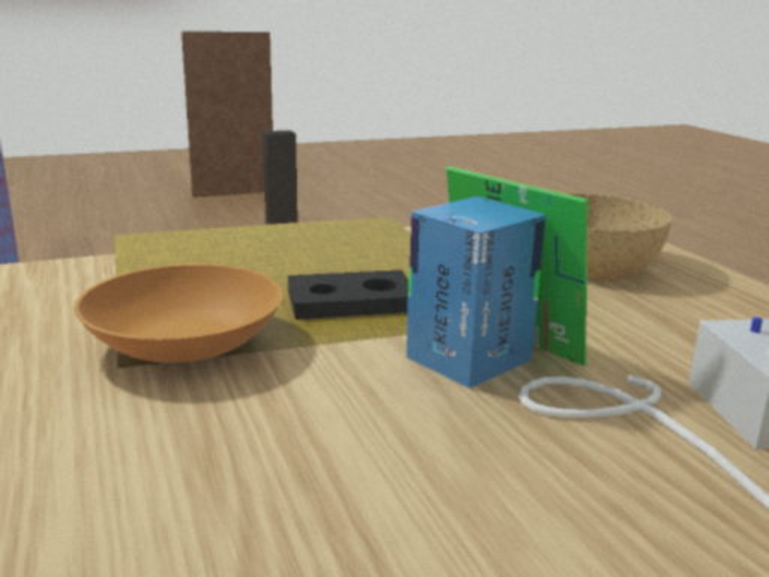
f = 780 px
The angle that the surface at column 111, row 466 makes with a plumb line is 90 degrees.
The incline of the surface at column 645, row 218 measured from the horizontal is 82 degrees.
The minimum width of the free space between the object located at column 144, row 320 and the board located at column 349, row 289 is 2.5 cm.
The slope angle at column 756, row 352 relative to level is 1 degree.
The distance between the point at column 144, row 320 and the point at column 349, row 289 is 15.9 cm.
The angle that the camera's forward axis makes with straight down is 69 degrees.
